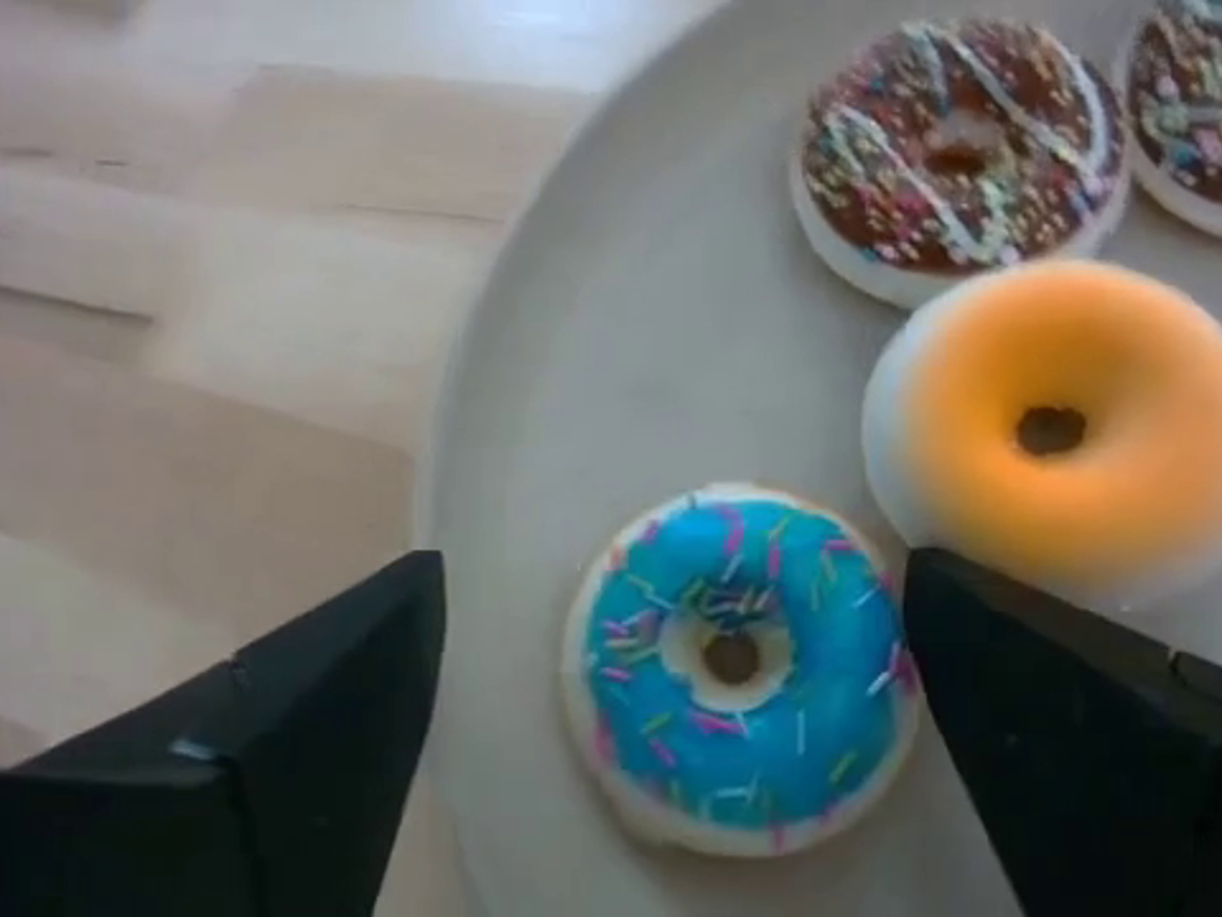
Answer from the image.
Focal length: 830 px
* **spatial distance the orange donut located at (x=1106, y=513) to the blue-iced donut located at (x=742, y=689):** 5.1 centimetres.
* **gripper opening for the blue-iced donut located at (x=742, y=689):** 4.7 centimetres.
